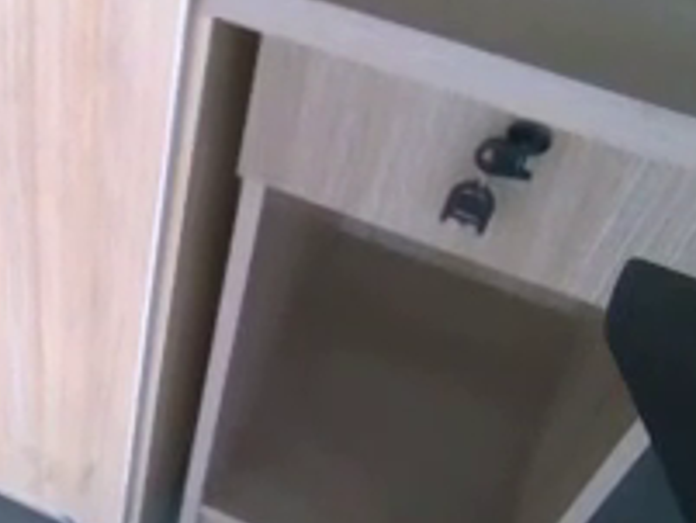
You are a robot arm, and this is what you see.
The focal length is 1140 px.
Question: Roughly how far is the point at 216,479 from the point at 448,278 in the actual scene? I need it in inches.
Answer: It's about 14.5in.

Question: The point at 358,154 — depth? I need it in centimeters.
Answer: About 65.5cm from the camera.

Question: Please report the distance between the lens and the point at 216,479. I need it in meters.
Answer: 1.084m, roughly.

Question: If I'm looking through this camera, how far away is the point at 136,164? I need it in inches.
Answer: 27.6in, roughly.

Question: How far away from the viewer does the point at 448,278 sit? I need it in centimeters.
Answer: The point at 448,278 sits about 129.9cm away.

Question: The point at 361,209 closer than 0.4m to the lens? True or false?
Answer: False.

